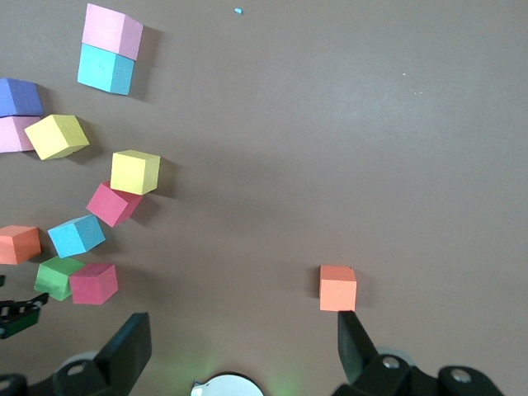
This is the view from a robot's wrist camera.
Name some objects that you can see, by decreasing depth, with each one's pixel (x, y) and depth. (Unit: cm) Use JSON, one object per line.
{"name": "green cube", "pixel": [54, 274], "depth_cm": 61.2}
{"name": "orange cube", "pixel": [18, 244], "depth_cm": 61.1}
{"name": "pink cube", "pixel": [94, 283], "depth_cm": 60.3}
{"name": "light blue cube", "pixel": [77, 236], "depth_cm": 58.3}
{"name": "pink cube", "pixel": [113, 207], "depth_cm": 56.3}
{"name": "pink cube", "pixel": [13, 138], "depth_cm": 55.7}
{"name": "orange cube", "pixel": [337, 290], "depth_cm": 54.9}
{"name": "yellow cube", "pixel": [54, 136], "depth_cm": 54.5}
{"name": "yellow cube", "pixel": [134, 172], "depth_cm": 54.3}
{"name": "light blue cube", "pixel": [105, 70], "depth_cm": 50.9}
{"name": "pink cube", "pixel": [111, 30], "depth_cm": 49.2}

